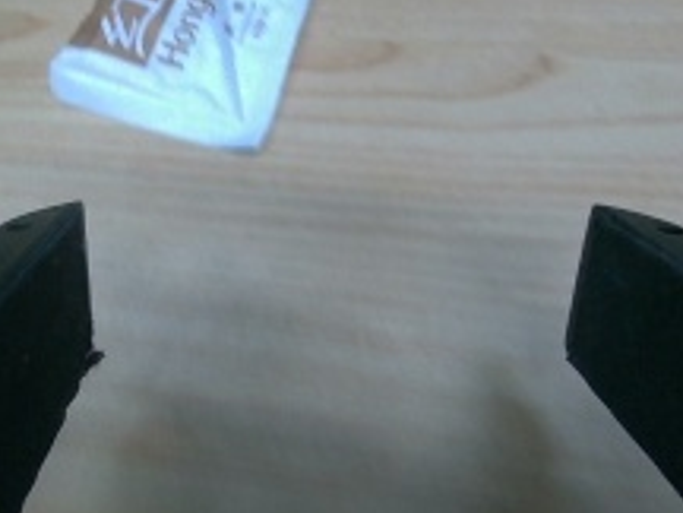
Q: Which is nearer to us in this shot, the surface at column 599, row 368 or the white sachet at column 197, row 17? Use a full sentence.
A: Weighing the surface at column 599, row 368 against the white sachet at column 197, row 17 for camera distance, the nearer is the surface at column 599, row 368.
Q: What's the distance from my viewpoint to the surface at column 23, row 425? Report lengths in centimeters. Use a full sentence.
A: The depth of the surface at column 23, row 425 is 7.4 cm.
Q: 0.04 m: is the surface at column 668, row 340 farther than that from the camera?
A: yes
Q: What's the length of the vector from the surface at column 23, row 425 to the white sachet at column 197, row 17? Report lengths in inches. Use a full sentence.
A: From the surface at column 23, row 425 to the white sachet at column 197, row 17 it is 4.1 in.
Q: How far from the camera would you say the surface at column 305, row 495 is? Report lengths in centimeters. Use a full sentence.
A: The camera is separated from the surface at column 305, row 495 by 11.0 cm.
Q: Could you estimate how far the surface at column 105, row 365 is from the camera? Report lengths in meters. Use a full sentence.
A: Along the camera's viewing axis, the surface at column 105, row 365 is 0.117 m out.
